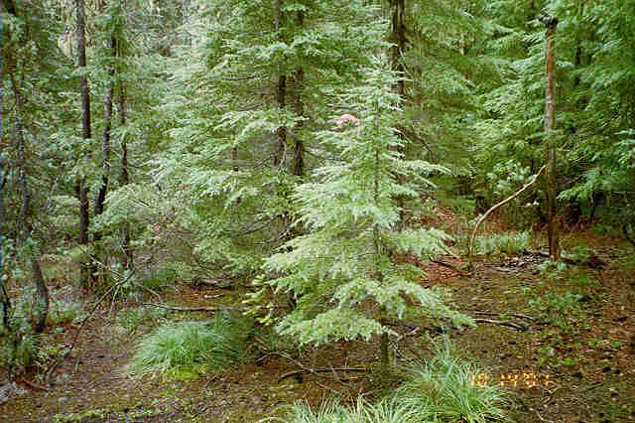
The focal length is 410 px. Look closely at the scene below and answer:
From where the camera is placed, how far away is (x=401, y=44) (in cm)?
694

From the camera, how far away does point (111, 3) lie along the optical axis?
28.2ft

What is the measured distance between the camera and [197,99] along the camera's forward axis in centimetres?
555

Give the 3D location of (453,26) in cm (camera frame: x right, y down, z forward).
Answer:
(227, -307, 680)

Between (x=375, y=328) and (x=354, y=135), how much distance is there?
1.76m

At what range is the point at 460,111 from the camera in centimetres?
762

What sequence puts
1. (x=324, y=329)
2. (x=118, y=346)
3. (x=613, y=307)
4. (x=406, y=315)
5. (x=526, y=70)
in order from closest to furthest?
(x=324, y=329) → (x=406, y=315) → (x=613, y=307) → (x=118, y=346) → (x=526, y=70)

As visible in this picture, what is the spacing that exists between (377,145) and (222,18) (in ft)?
11.9

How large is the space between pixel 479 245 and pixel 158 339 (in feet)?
24.2

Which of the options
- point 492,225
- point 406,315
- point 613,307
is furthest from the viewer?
point 492,225

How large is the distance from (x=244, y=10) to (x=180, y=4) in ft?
48.7

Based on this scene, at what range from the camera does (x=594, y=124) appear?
24.5 ft

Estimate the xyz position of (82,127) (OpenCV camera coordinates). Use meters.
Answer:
(-5.48, -1.96, 9.55)

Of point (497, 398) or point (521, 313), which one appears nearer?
point (497, 398)

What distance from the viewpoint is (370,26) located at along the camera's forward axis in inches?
216

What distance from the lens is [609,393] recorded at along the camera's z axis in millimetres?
4371

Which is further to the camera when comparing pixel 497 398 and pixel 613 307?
pixel 613 307

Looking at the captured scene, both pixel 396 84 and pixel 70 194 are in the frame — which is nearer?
pixel 396 84

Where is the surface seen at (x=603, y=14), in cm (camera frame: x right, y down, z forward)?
(452, -311, 646)

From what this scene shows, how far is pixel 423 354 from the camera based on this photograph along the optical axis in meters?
5.48

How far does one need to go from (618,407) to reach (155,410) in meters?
5.10

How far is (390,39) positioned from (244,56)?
295 cm

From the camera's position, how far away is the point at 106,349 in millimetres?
7312
